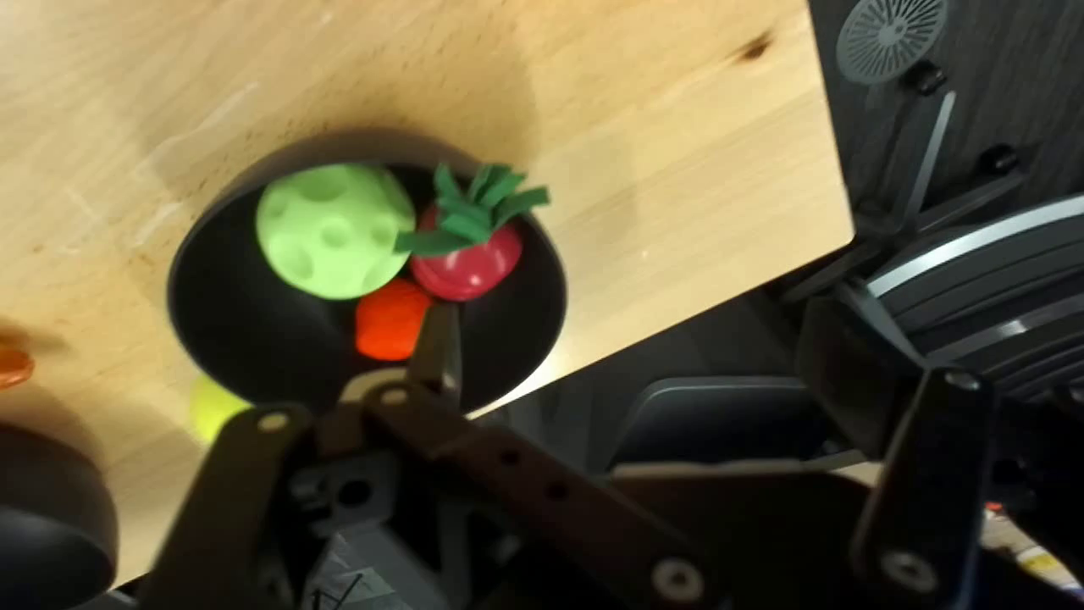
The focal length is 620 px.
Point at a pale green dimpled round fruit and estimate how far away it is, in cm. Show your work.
Position in the image: (336, 210)
Edges: (257, 231), (408, 231)
Size in the image = 408 − 257 = 151 px
Physical size ≈ 6.0 cm
Depth = focal length × physical size ÷ size in the image = 620 × 6.0 ÷ 151 = 24.6 cm
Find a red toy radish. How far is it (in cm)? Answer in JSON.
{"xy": [464, 244], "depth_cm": 24.5}
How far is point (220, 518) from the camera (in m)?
0.081
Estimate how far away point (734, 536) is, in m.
0.081
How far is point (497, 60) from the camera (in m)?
0.271
